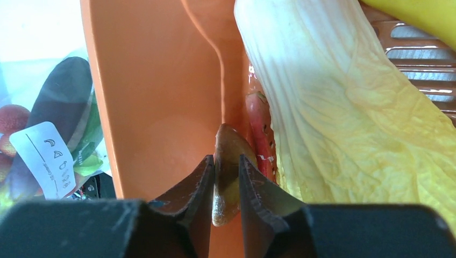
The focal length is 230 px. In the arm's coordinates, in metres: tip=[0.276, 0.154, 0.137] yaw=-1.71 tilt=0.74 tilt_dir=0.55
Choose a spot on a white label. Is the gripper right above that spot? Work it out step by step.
White label: pixel (38, 144)
Going straight down, the gripper lands at: (223, 157)
Error right in the picture ≈ -0.222 m
Error up in the picture ≈ -0.030 m, after correcting for the viewing angle (in raw pixels, the point is above the landing spot)
Picture right, in the arm's axes = (cos(yaw), sin(yaw)) = (cos(-1.71), sin(-1.71)) = (-0.139, -0.990)
Picture up, in the arm's axes = (-sin(yaw), cos(yaw)) = (0.990, -0.139)
Move = error right × picture right + error up × picture up = -0.222 × (-0.139, -0.990) + (-0.030) × (0.990, -0.139) = (0.001, 0.224) m
Goal = tip + move = (0.276, 0.154) + (0.001, 0.224) = (0.277, 0.378) m
Length of the move = √(0.001² + 0.224²) = 0.224 m
Lined up (within 0.02 m)? 0.224 ≥ 0.02, so no
